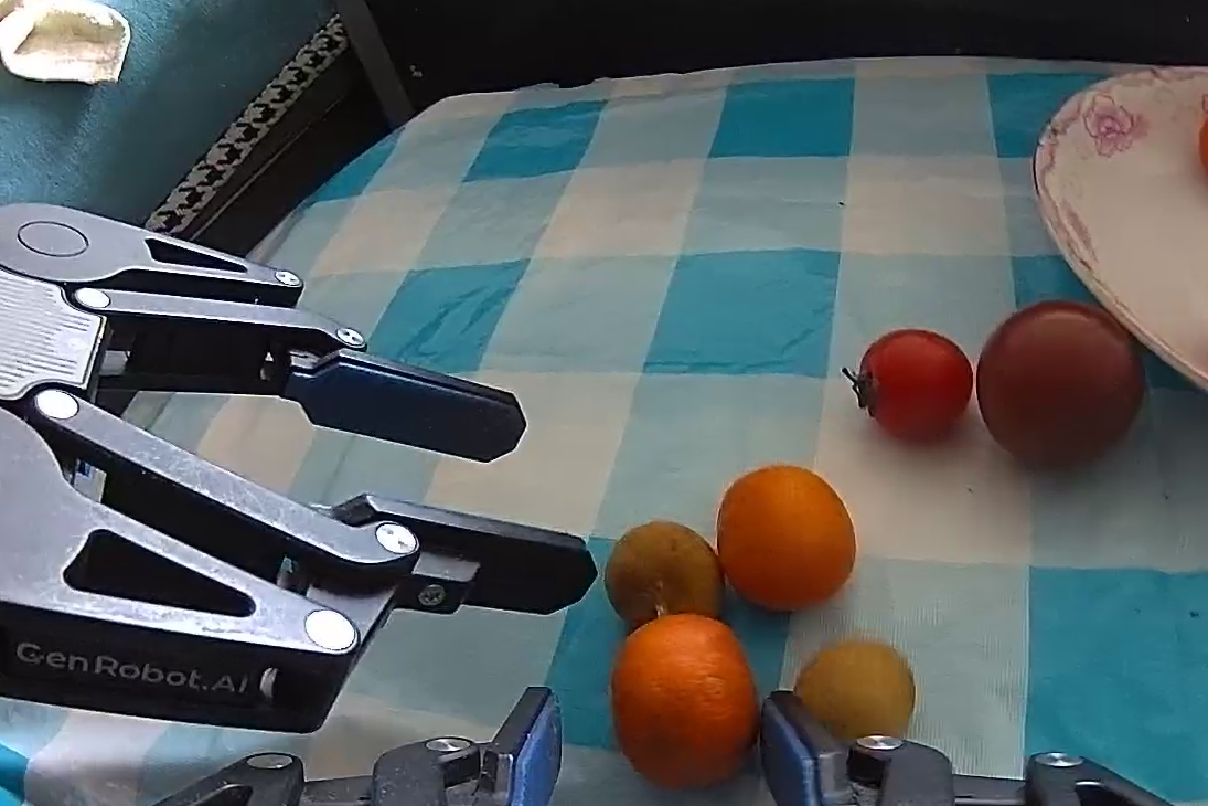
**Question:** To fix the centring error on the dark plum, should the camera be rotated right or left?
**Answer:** right

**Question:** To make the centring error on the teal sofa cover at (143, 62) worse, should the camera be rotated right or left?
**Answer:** right

